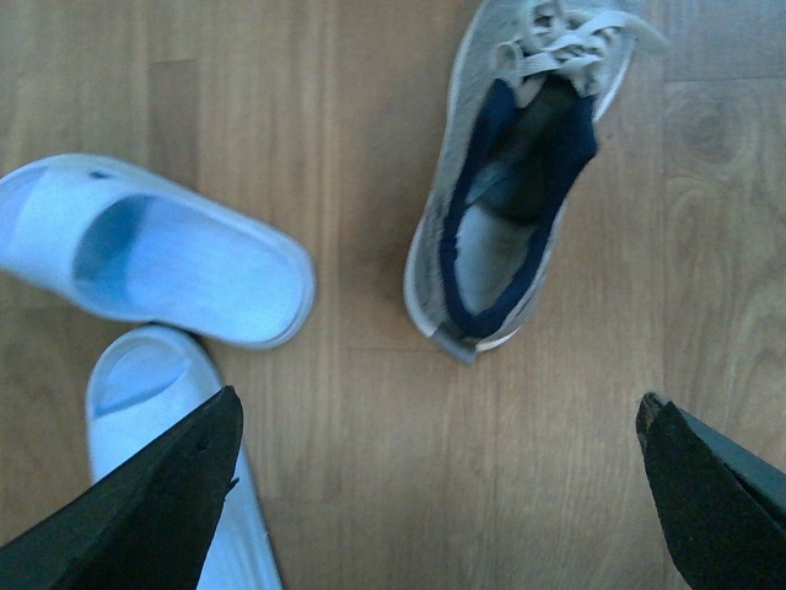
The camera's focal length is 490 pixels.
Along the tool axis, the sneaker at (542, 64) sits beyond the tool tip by 16.8 cm.
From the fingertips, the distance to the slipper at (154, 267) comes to 29.1 cm.
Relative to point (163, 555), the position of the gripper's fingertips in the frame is higher.
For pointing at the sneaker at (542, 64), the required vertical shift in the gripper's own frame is up.
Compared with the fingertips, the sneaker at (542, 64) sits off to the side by 6.0 cm to the right.
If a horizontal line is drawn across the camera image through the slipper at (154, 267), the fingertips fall below it.
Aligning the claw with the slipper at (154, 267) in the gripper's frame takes 17.1 cm to the left and 7.6 cm down.
